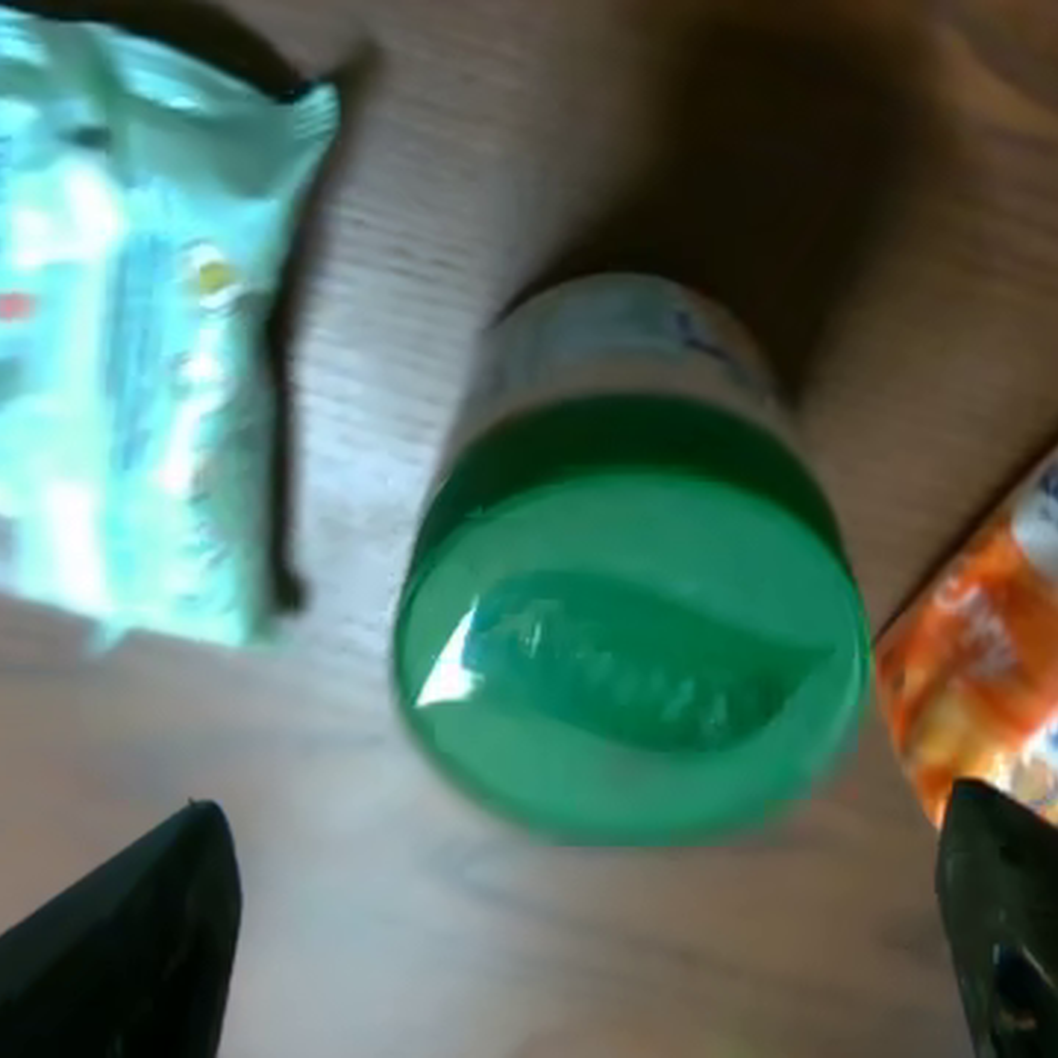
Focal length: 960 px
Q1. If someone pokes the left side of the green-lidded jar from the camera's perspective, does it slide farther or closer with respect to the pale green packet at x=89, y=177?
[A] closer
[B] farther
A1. B

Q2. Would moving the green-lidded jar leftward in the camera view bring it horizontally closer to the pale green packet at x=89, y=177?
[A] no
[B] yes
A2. B

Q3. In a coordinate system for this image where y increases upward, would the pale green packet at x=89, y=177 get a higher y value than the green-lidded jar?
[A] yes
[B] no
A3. A

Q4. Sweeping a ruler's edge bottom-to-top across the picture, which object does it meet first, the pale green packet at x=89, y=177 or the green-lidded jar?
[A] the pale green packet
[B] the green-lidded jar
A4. B

